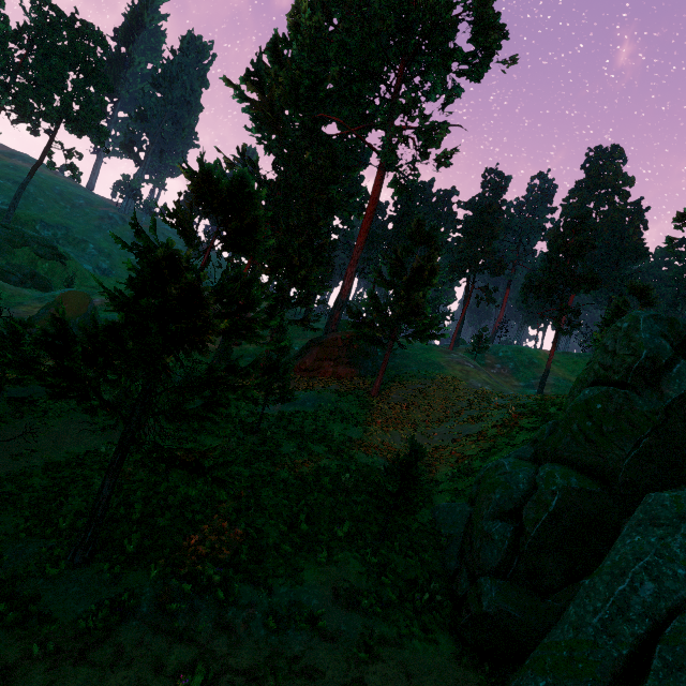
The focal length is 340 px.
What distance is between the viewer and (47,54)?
53125mm

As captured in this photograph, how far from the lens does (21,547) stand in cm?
955

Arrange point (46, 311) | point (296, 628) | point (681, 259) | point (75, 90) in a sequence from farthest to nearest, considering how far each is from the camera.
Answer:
point (681, 259) > point (75, 90) > point (46, 311) > point (296, 628)

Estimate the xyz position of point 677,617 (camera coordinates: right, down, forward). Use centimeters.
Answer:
(590, 484, 604)

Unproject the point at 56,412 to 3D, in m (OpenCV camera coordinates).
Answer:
(-17.67, 4.26, 21.14)

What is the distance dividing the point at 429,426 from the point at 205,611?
68.6 ft

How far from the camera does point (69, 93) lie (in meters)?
53.6

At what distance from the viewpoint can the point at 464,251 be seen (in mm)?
53219

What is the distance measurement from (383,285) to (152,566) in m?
27.1

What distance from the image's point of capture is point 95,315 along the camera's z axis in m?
35.6

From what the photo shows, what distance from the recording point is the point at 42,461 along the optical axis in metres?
16.1

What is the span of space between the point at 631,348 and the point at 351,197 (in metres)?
42.4

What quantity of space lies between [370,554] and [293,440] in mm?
9606

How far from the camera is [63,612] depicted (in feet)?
25.7

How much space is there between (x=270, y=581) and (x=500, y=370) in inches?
2069

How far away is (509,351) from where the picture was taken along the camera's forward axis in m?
59.6

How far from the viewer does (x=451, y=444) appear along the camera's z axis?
893 inches

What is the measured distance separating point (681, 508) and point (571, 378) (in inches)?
2091

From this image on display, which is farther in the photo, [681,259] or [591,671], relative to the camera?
[681,259]

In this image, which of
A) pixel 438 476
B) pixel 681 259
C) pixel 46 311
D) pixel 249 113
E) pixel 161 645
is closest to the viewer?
pixel 161 645

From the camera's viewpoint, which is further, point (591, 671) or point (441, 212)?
point (441, 212)

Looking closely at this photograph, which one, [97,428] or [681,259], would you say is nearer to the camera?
[97,428]

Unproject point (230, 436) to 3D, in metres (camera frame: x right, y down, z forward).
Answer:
(-6.64, 5.56, 20.33)
